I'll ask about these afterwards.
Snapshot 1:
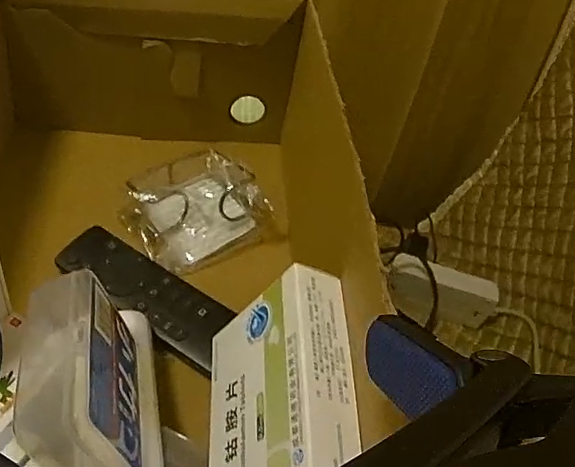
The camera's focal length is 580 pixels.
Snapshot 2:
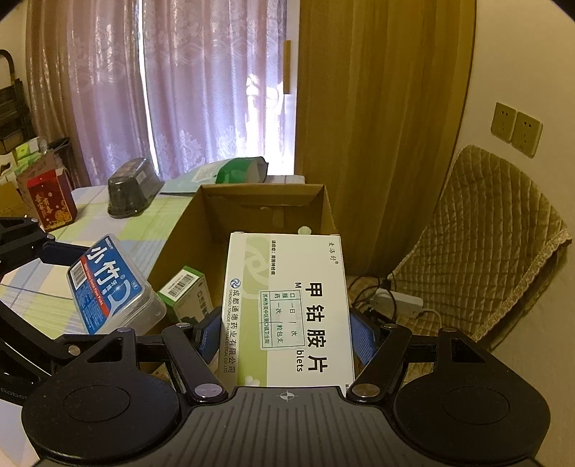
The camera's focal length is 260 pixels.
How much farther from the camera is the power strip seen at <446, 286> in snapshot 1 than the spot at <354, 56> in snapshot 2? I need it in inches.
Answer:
8.2in
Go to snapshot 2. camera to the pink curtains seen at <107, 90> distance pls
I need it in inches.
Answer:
44.6in
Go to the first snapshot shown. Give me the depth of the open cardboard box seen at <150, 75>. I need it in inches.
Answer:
15.1in
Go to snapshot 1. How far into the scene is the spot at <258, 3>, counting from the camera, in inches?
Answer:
13.8in
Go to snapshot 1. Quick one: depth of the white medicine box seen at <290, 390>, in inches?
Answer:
8.4in
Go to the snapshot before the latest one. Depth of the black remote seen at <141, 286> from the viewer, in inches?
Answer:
12.7in
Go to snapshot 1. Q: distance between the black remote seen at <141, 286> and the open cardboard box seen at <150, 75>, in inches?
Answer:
6.0in
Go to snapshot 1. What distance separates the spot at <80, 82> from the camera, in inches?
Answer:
15.1in
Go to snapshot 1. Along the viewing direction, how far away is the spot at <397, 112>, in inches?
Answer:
33.3in
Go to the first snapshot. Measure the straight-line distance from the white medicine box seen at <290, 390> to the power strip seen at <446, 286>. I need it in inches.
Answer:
21.9in
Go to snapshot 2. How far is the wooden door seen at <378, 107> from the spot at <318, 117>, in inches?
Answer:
6.4in
